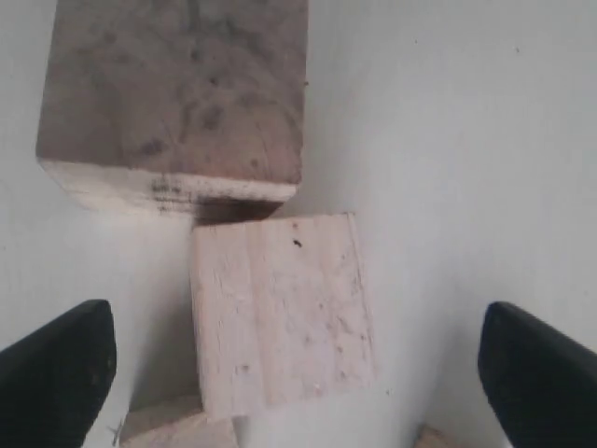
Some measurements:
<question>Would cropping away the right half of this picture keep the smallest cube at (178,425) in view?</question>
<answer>yes</answer>
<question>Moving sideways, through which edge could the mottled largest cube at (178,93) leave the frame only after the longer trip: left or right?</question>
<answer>right</answer>
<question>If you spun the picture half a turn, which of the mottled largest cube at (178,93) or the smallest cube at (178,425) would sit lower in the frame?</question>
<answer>the mottled largest cube</answer>
